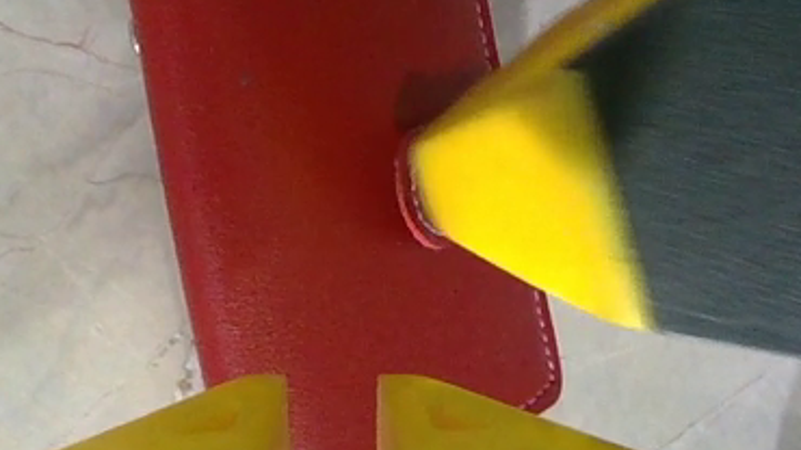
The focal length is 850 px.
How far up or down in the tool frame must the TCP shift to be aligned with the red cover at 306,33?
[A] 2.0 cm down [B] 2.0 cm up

B

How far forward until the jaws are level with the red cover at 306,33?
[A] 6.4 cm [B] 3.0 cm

A

